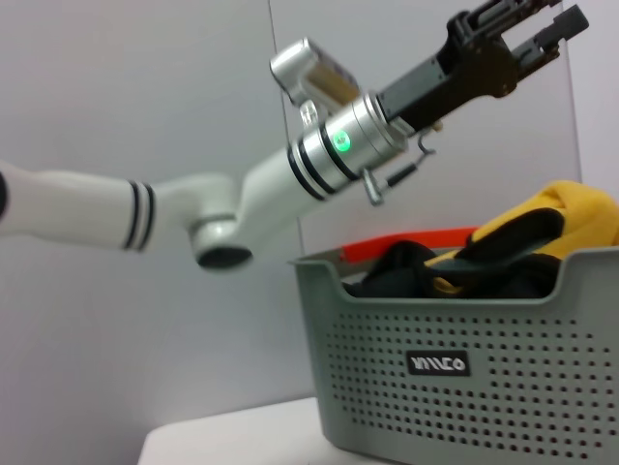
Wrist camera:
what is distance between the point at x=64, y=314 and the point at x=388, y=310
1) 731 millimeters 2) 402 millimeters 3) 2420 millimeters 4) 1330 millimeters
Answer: 2
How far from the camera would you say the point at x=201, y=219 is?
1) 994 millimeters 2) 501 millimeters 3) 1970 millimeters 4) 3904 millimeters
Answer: 2
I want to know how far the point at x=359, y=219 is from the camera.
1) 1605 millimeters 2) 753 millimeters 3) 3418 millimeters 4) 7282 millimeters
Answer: 2
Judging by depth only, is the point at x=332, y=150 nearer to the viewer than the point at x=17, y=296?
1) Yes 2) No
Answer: 1
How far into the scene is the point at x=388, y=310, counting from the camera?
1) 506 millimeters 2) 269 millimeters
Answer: 1
